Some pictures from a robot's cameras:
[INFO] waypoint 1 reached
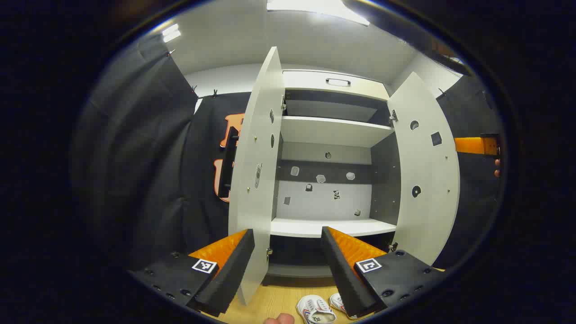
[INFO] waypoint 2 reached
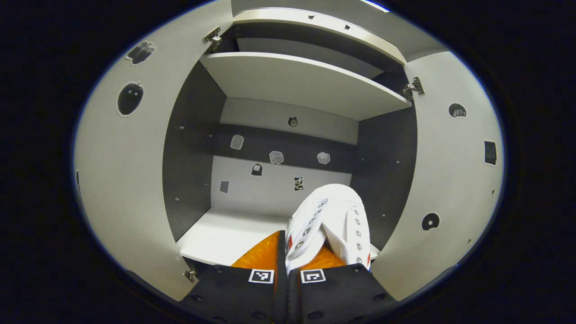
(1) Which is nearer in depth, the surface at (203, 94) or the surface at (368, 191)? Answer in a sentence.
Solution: Between the surface at (203, 94) and the surface at (368, 191), the lens is nearest to the surface at (203, 94).
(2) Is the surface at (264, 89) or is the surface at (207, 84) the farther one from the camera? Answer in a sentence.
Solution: Comparing how far the surface at (264, 89) and the surface at (207, 84) are from the camera, the farther is the surface at (264, 89).
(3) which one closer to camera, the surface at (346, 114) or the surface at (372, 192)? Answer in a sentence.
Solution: The nearer to the camera, of the surface at (346, 114) and the surface at (372, 192), is the surface at (372, 192).
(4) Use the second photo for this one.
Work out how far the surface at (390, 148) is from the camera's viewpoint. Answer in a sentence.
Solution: The camera is separated from the surface at (390, 148) by 12.5 in.
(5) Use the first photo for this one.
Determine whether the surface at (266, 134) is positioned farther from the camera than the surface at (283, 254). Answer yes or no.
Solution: no
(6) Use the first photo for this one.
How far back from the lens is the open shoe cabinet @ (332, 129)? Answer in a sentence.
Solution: The distance between the lens and the open shoe cabinet @ (332, 129) is 22.0 in.
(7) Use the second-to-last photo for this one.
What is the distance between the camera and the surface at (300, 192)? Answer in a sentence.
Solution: The z-distance from the camera to the surface at (300, 192) is 27.4 in.
